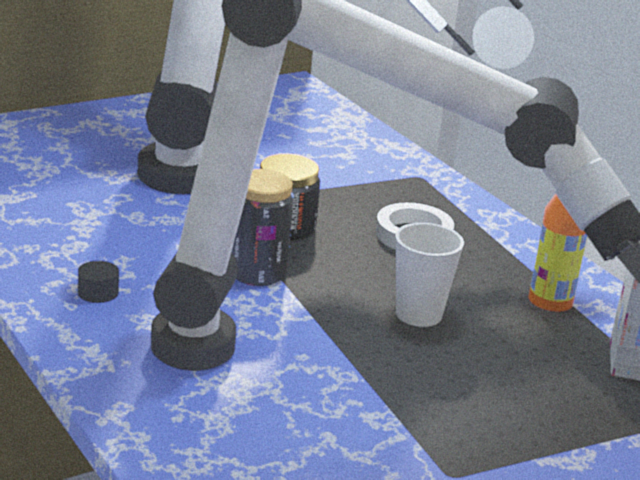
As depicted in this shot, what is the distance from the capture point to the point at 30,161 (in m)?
1.920

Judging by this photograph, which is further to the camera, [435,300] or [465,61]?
[435,300]

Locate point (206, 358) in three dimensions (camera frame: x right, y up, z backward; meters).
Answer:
(-0.129, -0.134, -1.465)

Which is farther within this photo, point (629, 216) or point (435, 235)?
point (435, 235)

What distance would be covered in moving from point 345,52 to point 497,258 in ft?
1.834

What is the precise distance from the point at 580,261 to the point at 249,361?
45.2 cm

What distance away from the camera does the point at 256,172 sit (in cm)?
163.7

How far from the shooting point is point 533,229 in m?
1.867

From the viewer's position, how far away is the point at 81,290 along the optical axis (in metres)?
1.584

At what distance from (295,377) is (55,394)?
27.0 centimetres

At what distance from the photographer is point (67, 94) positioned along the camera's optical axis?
2.114 m

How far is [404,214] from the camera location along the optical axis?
6.040 ft

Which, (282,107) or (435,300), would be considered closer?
(435,300)

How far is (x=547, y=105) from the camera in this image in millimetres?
1357

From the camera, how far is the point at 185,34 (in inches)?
70.01

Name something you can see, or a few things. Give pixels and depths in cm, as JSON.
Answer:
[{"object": "jar", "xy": [264, 229], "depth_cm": 160.9}, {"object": "bottle", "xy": [557, 259], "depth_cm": 163.0}]

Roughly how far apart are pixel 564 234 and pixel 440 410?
0.309 m

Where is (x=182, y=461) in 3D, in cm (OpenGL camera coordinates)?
(-14.1, -22.8, -132.8)
